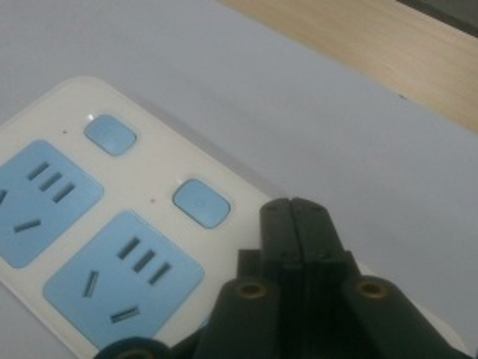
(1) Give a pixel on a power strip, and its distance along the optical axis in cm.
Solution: (x=67, y=212), 12 cm
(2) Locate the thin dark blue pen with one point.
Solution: The camera can't see the thin dark blue pen from here.
